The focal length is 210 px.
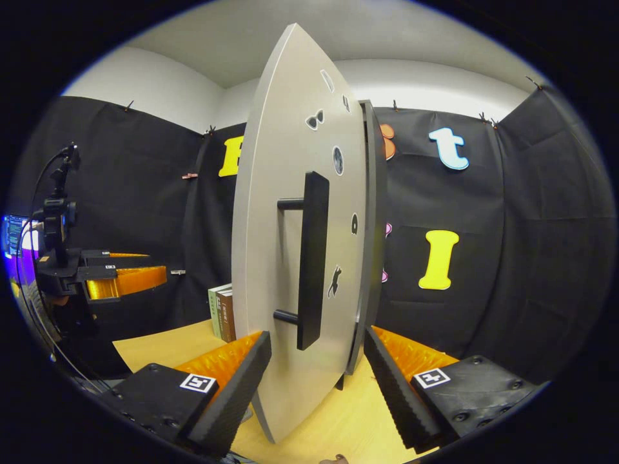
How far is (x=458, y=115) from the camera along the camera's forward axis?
66.8cm

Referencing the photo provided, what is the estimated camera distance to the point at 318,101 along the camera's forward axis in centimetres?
20.8

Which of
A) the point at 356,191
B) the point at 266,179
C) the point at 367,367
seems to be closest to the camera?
the point at 266,179

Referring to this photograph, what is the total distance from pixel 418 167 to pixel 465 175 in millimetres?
226

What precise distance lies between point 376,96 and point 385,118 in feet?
0.67

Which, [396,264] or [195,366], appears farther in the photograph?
[396,264]

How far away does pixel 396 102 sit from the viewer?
80.0cm

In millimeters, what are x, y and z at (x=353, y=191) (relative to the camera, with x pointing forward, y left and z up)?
(336, -73, 78)

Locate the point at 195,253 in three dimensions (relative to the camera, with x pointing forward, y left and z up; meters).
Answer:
(1.091, 0.679, -0.141)

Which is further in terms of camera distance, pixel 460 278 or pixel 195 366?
pixel 460 278

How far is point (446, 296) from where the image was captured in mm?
712

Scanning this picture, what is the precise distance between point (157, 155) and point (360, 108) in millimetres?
1120

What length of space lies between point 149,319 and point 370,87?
1.96 meters

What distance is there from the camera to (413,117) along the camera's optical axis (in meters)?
0.76

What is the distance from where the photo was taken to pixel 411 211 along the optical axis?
78.3 cm

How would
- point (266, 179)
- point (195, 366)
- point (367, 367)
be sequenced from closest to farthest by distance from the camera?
1. point (195, 366)
2. point (266, 179)
3. point (367, 367)

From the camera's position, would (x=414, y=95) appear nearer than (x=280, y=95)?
No

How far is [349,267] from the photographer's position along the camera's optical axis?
1.093ft

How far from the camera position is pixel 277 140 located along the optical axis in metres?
0.14

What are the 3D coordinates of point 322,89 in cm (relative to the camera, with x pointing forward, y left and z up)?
(21.9, -1.7, 22.2)

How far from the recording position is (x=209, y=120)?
1.27 m

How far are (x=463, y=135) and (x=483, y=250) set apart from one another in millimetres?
604

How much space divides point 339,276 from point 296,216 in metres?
0.15
